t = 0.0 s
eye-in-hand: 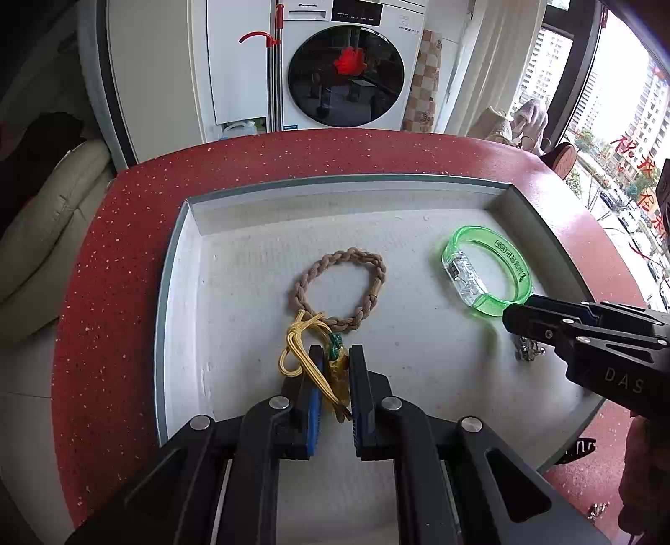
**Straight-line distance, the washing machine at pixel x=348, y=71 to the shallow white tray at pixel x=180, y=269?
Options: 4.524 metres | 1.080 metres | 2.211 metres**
1.080 metres

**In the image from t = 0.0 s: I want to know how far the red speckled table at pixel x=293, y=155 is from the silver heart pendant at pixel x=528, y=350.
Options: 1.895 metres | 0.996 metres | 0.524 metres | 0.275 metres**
0.275 metres

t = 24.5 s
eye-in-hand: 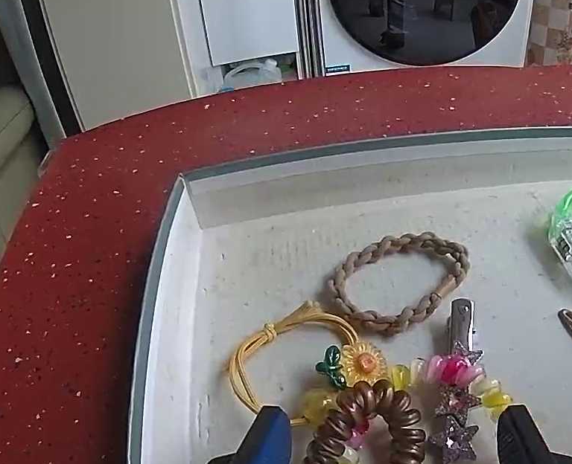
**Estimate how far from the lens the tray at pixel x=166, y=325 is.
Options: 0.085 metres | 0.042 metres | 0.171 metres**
0.171 metres

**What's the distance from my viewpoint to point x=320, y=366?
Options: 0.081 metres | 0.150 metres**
0.150 metres

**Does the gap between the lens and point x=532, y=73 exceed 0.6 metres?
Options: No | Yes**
No

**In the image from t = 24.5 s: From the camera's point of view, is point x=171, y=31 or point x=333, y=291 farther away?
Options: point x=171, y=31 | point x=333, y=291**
point x=171, y=31

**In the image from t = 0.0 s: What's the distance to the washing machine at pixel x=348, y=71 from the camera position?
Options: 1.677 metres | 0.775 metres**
0.775 metres

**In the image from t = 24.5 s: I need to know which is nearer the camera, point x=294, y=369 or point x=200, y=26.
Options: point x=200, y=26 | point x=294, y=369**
point x=294, y=369

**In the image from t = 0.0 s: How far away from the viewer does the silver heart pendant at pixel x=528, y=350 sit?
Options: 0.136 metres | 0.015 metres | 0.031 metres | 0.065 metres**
0.136 metres

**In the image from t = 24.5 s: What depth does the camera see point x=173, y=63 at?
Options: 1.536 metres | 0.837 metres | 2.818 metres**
0.837 metres

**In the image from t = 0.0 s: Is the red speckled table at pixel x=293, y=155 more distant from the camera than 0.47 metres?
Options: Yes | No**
No

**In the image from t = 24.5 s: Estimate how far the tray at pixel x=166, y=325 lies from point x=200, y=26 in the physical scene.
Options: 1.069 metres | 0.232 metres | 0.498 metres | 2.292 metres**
1.069 metres

